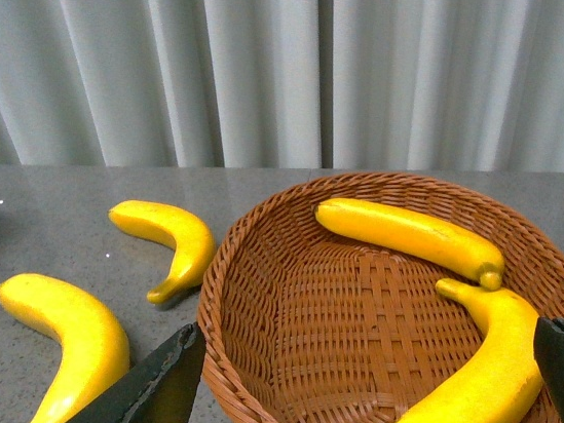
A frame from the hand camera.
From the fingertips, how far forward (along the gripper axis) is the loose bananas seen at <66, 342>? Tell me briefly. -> Something like 118mm.
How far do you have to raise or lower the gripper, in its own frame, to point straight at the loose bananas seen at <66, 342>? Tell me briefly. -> Move the gripper 121mm down.
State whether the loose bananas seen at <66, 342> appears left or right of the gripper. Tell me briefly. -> Easy: left.
